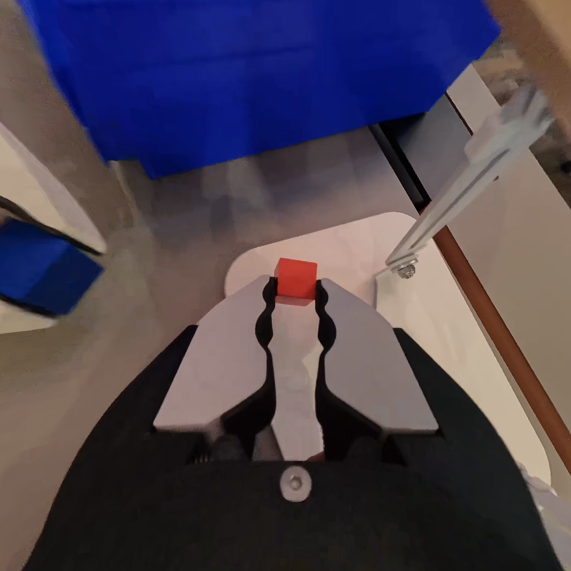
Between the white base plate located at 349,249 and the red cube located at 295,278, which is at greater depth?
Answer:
the white base plate
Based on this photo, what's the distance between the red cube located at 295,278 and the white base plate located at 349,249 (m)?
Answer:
0.076 m
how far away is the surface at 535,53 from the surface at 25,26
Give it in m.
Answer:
0.313 m
